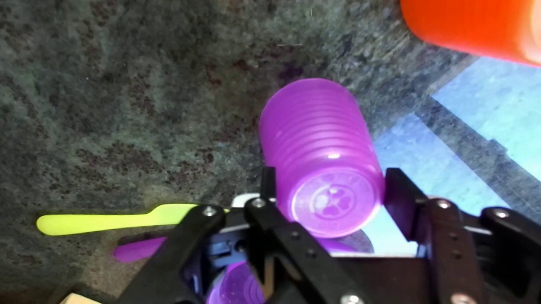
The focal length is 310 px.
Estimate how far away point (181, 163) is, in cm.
24.3
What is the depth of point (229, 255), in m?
0.118
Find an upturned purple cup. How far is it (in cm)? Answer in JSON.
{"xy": [318, 127], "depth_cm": 16.2}
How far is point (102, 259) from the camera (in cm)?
29.8
